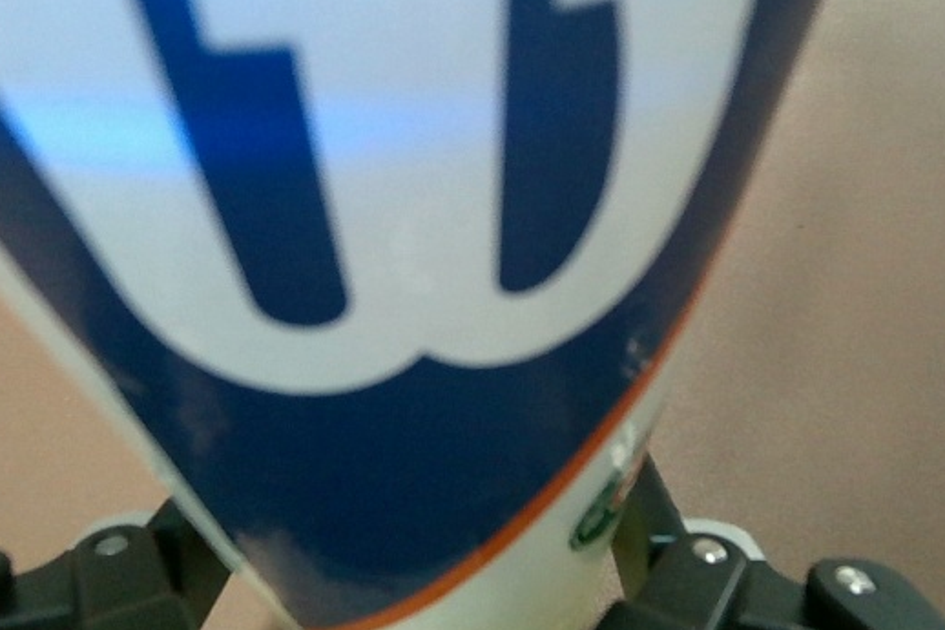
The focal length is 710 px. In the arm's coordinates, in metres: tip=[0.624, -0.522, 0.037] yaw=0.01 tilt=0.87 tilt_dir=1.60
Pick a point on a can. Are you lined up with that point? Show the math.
Can: at (384, 198)
Spot straight below the gripper: (444, 545)
Error right in the image: about 0.007 m (measured parallel to the ground, though from here the point appears left of the landing spot)
Error up in the image: about -0.026 m (measured parallel to the ground, though from here the point appears above the landing spot)
Image right, in the arm's axes = (cos(yaw), sin(yaw)) = (cos(0.01), sin(0.01)) = (1.000, 0.010)
Image up, in the arm's axes = (-sin(yaw), cos(yaw)) = (-0.010, 1.000)
Move = error right * image right + error up * image up = 0.007 * (1.000, 0.010) + (-0.026) * (-0.010, 1.000) = (0.007, -0.026) m
New position = tip + move = (0.624, -0.522) + (0.007, -0.026) = (0.631, -0.548) m
Distance to move = sqrt(0.007^2 + (-0.026)^2) = 0.027 m
Lined up (within 0.02 m)? 0.027 >= 0.02, so no
